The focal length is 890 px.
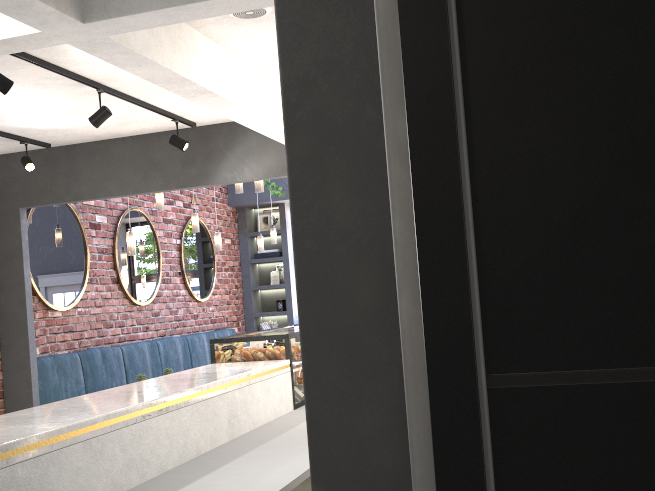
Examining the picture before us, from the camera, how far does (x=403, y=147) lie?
101 centimetres

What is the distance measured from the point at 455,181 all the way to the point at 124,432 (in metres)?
2.54

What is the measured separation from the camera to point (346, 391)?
41.2 inches

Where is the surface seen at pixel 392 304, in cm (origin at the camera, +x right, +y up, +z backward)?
(8, -7, -104)

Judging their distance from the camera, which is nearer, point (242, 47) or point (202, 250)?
point (242, 47)

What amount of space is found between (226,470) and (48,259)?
5.77m

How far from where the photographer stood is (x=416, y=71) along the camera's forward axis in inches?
39.5

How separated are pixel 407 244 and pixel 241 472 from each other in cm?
259

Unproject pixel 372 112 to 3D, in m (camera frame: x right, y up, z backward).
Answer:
(0.05, 0.16, -1.05)

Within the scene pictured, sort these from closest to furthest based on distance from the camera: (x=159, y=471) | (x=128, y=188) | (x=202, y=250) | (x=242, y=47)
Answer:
(x=159, y=471)
(x=242, y=47)
(x=128, y=188)
(x=202, y=250)

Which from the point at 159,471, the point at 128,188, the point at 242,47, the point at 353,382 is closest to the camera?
the point at 353,382

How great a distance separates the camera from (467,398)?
3.20 ft

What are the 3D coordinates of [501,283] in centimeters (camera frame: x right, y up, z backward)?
(19, -4, -99)

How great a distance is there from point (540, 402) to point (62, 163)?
7.27 metres

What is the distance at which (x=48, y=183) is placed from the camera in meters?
7.75

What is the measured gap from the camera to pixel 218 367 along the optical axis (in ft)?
16.4

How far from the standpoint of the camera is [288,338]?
17.2ft

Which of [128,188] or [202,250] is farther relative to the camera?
[202,250]

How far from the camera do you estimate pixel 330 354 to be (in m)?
1.05

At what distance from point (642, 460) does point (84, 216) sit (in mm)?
9037

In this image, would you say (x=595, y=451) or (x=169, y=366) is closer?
(x=595, y=451)

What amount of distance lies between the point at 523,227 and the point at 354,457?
13.0 inches

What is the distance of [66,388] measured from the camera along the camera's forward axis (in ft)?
27.7
